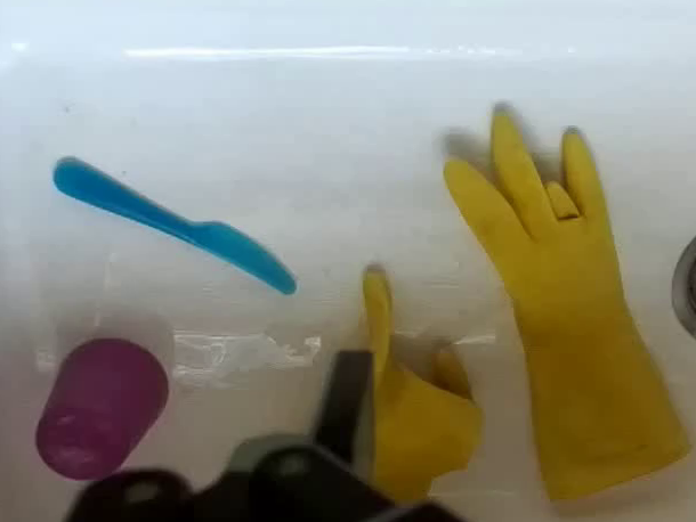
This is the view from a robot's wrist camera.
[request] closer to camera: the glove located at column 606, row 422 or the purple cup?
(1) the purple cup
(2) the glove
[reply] 1
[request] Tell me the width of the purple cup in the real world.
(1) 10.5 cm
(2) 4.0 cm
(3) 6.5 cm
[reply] 3
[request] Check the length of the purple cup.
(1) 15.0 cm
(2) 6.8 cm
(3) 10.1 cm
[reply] 3
